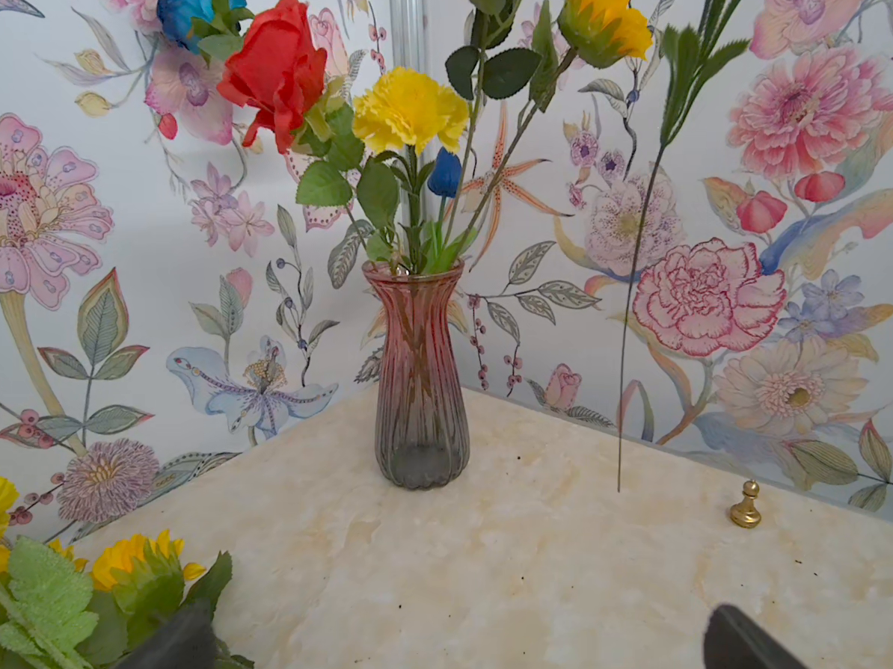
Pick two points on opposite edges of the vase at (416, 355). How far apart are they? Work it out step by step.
True span ≈ 20.5 cm
Edge pixels: (413, 275), (422, 488)
Span in the image = √((422 - 413)² + (488 - 275)²) = 213 px
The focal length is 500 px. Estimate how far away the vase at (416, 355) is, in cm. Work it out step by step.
Depth = focal length · true span / span in the image = 500 · 20.5 / 213 = 48.1 cm
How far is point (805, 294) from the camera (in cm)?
52.5
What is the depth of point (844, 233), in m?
0.492
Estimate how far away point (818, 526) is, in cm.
46.4
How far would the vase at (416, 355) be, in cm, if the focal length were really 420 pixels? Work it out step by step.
Depth = focal length · true span / span in the image = 420 · 20.5 / 213 = 40.4 cm
